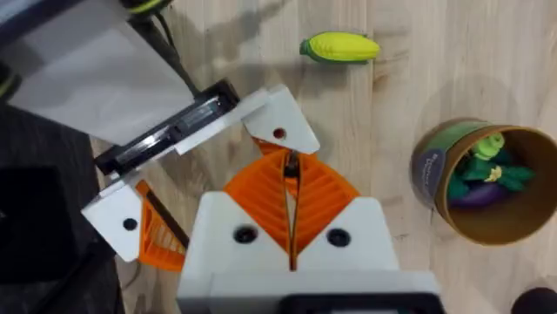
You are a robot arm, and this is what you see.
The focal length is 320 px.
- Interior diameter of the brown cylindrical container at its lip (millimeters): 130
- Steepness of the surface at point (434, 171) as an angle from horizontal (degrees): 83
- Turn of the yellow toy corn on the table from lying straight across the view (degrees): 2
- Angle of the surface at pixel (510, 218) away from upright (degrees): 2
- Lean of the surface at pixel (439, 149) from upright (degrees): 7
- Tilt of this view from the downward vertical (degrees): 15
